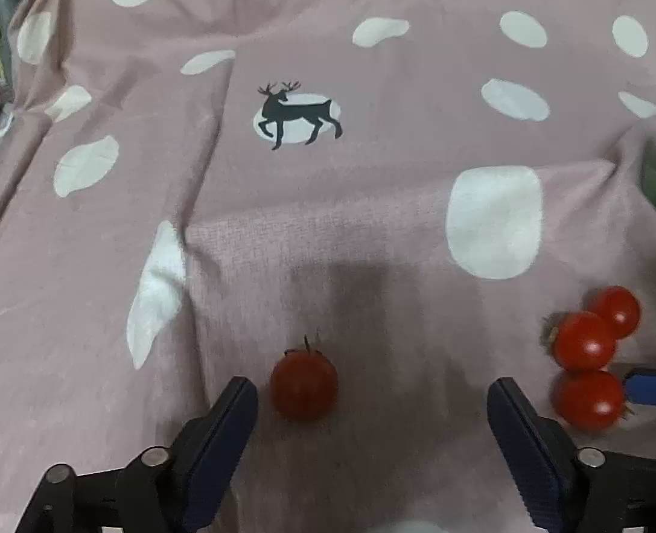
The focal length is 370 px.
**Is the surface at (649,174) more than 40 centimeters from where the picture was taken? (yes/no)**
no

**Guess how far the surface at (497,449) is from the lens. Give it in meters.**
0.131 meters

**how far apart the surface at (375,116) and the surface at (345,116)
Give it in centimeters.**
2.3 centimeters

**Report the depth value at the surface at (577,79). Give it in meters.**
0.322 meters

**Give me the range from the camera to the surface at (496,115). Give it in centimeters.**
26.9 centimeters

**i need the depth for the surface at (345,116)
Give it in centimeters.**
27.0 centimeters

